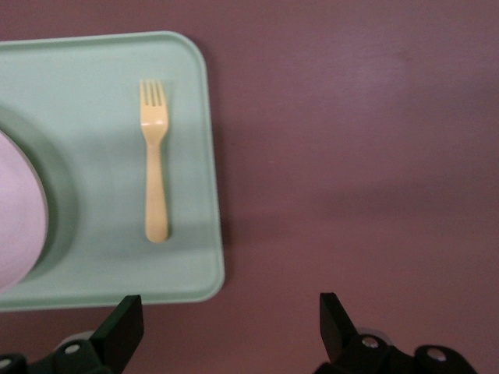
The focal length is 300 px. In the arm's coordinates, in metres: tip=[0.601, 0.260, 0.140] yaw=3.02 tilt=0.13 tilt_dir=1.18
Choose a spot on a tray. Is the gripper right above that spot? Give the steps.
Tray: pixel (101, 265)
Spot straight below the gripper: (243, 214)
Gap right in the image: about -0.152 m
Gap up in the image: about -0.056 m
Image right, in the arm's axes = (cos(yaw), sin(yaw)) = (cos(3.02), sin(3.02)) = (-0.993, 0.121)
Image up, in the arm's axes = (-sin(yaw), cos(yaw)) = (-0.121, -0.993)
Move = gap right * image right + gap up * image up = -0.152 * (-0.993, 0.121) + (-0.056) * (-0.121, -0.993) = (0.158, 0.037) m
Target = tip + move = (0.601, 0.260) + (0.158, 0.037) = (0.759, 0.297) m
Length of the move = sqrt(0.158^2 + 0.037^2) = 0.162 m
Lined up (within 0.02 m)? 0.162 >= 0.02, so no
